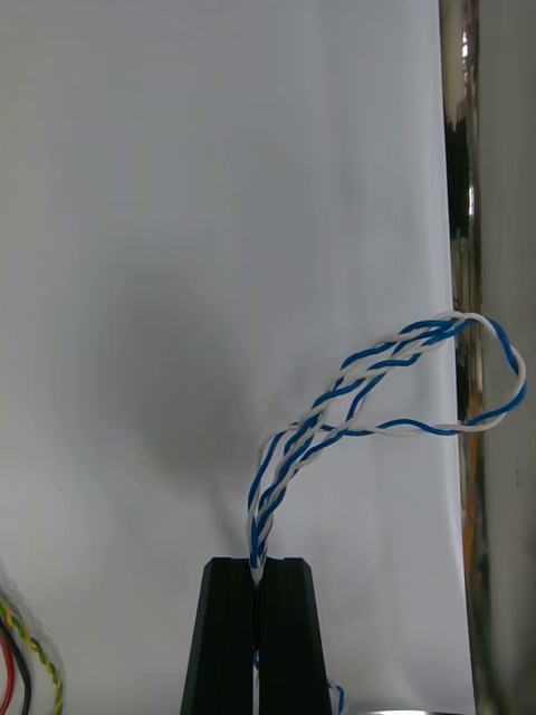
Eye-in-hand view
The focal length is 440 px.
Quick one: depth of the spot at pixel column 181, row 110?
[A] 19.8 centimetres
[B] 42.1 centimetres
[C] 9.3 centimetres
[D] 89.4 centimetres
[C]
Is the spot at pixel column 294, row 531 less than 7 centimetres away from where the picture was taken?
[A] Yes
[B] No
[B]
Answer this for the image: the spot at pixel column 117, row 668 closer to the camera than the spot at pixel column 194, row 313?
[A] No
[B] Yes
[A]
Find the distance between the spot at pixel column 194, row 413 and the camera.
[A] 11.5 centimetres
[B] 20.9 centimetres
[A]
If I'm looking through this camera, how far away is the spot at pixel column 352, row 484?
[A] 12.5 centimetres
[B] 22.2 centimetres
[A]
How long would a straight line from the spot at pixel column 352, row 484 to the spot at pixel column 181, row 110 be?
[A] 3.8 centimetres
[B] 6.2 centimetres
[C] 10.3 centimetres
[D] 17.2 centimetres
[C]
5 centimetres: is the spot at pixel column 40, row 434 farther than that from the camera?
[A] Yes
[B] No
[A]
What's the 3D distance the spot at pixel column 294, row 531 to the spot at pixel column 40, row 434?
[A] 16.4 centimetres
[B] 7.5 centimetres
[B]
